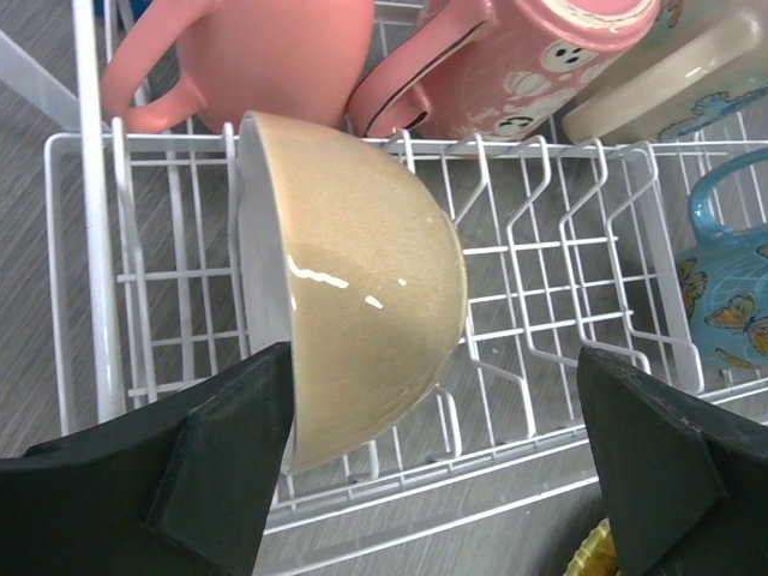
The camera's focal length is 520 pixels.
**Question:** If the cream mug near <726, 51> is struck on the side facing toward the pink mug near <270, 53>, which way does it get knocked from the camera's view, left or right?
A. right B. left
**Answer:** A.

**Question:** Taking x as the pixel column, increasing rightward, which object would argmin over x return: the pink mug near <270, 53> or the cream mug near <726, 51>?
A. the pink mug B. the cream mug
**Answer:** A.

